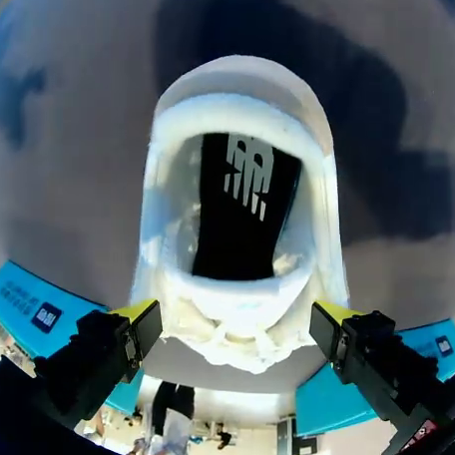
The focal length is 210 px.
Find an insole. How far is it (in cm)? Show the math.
Location: (248, 178)
Edge pixels: (200, 205), (288, 211)
Apparent size = sqrt((288 - 200)^2 + (211 - 205)^2) = 88 px
Physical size ≈ 5.7 cm
Distance from the camera = focal length * physical size / apparent size = 210 * 5.7 / 88 = 13.6 cm
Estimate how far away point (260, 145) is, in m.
0.112
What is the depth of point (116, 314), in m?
0.073
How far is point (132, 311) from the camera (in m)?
0.082
